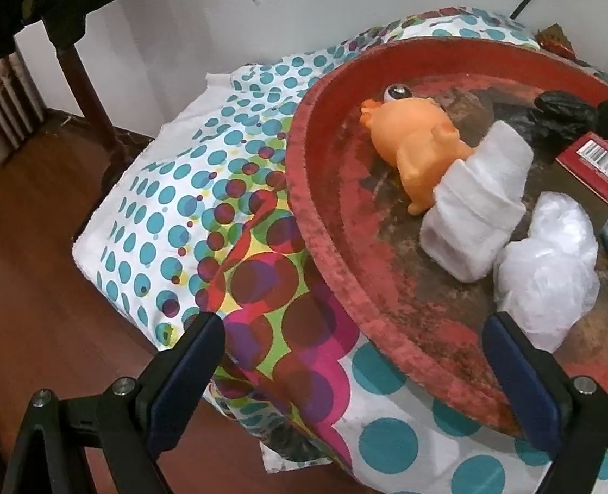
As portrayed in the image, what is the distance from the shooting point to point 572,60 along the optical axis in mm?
288

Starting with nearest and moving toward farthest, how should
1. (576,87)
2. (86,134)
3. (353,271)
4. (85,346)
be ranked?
(353,271)
(576,87)
(85,346)
(86,134)

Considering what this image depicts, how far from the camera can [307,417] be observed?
5.35 inches

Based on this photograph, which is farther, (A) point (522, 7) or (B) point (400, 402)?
(A) point (522, 7)

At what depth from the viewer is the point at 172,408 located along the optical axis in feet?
0.249

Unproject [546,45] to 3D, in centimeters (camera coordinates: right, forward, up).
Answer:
(31.2, 29.5, 26.6)

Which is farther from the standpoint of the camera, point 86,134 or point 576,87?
point 86,134

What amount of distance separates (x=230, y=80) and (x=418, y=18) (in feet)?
1.196

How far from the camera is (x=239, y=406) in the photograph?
0.776 ft

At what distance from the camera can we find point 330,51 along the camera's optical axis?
51.0 centimetres

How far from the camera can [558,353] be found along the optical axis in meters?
0.123

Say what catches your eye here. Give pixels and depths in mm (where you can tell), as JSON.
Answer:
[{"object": "barcode", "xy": [602, 163], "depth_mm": 125}, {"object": "round red tray", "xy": [333, 255], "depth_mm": 126}, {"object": "orange rubber toy", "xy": [420, 147], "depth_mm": 147}, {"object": "crumpled clear plastic bag", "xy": [545, 266]}, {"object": "folded white cloth", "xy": [480, 206], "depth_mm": 124}]

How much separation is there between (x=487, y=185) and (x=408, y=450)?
11.6 centimetres

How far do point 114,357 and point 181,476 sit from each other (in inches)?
14.76

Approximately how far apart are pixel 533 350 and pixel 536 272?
47 millimetres

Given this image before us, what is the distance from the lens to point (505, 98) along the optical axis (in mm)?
239

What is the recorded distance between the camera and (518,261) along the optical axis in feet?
0.395

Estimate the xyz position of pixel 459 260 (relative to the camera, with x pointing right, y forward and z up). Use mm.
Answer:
(70, 140, -7)
